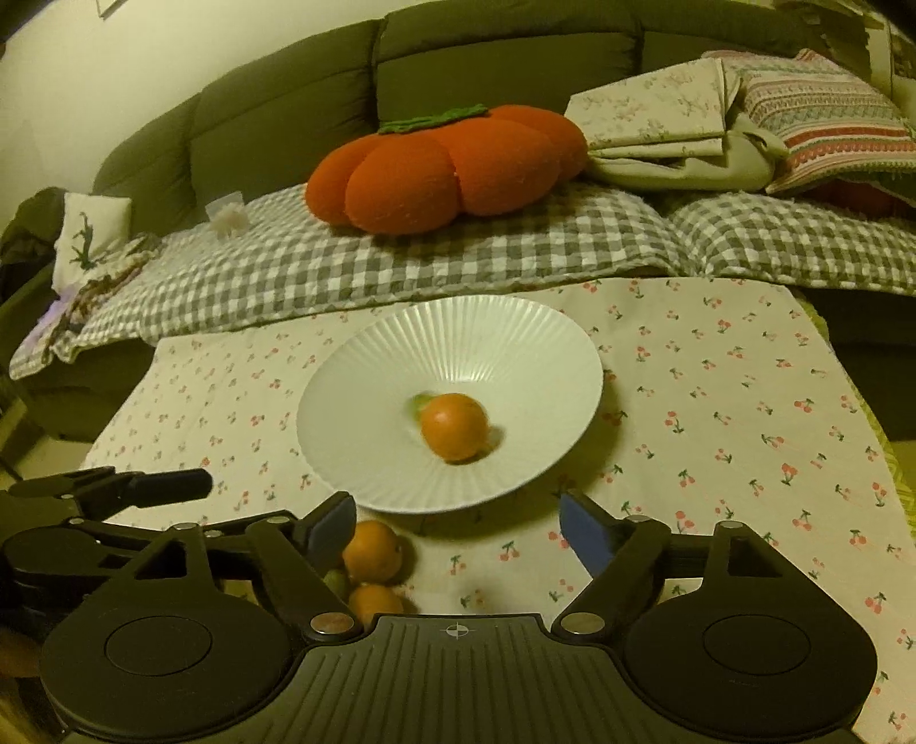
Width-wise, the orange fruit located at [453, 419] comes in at 4.1cm.
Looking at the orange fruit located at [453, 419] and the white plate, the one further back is the white plate.
